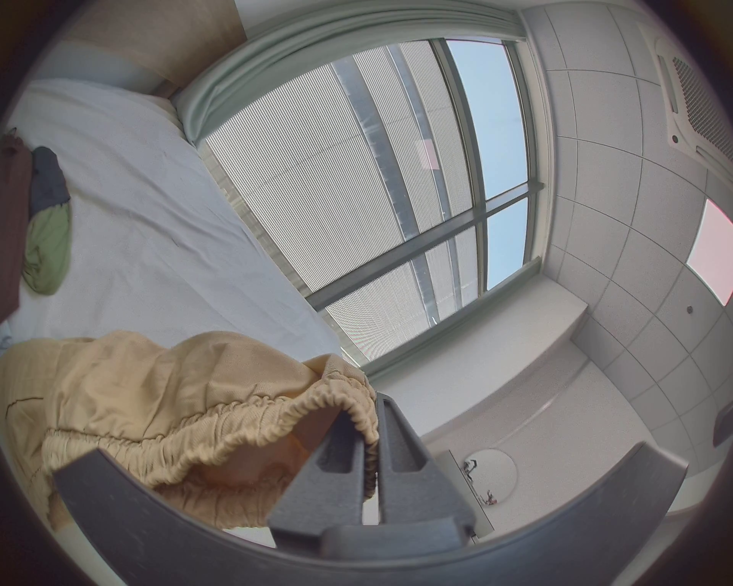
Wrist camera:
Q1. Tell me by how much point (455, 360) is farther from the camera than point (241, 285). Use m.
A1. 1.20 meters

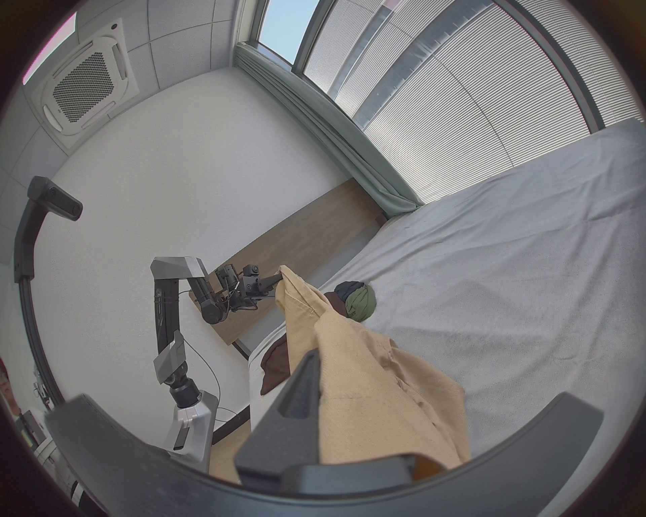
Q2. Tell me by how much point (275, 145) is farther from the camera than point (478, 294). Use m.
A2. 0.97 meters

